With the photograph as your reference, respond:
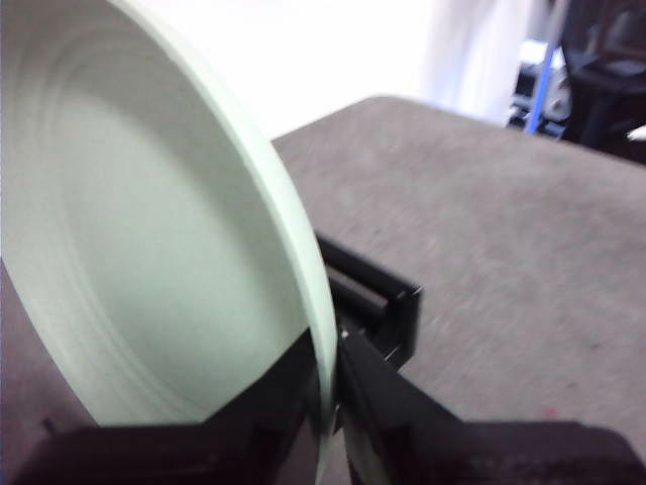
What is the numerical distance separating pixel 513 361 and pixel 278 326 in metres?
0.313

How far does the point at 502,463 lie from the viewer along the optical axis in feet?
0.171

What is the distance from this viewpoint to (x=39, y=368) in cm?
39.9

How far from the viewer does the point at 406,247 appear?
515mm

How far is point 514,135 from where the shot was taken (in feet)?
2.387

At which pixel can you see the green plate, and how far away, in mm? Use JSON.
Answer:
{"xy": [151, 253], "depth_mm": 159}

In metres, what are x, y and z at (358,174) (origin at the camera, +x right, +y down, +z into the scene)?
(0.039, -0.097, 0.644)

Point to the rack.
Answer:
(383, 303)

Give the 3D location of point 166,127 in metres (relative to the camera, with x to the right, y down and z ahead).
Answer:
(-0.047, -0.033, 0.132)

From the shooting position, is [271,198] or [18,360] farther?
[18,360]

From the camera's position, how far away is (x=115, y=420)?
193 mm

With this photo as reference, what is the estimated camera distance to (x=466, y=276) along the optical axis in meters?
0.475

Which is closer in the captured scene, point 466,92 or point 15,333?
point 15,333

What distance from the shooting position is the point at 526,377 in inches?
14.91

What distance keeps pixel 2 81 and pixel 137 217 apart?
0.064 metres

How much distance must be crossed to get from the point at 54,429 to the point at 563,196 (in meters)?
0.595

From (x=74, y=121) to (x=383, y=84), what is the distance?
2.662 ft

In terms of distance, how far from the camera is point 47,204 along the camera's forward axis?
17.9 cm

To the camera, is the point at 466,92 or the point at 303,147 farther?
the point at 466,92
